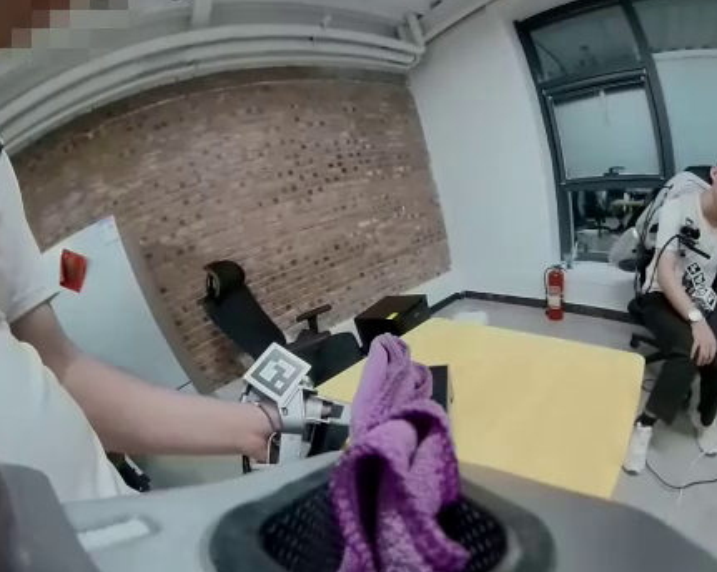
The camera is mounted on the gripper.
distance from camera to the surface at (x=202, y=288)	5 feet
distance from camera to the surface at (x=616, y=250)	4 feet
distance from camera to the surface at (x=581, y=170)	5 feet
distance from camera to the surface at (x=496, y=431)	1 foot
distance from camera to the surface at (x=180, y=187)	5 feet
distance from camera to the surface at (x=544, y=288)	6 feet
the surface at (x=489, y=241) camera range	7 feet
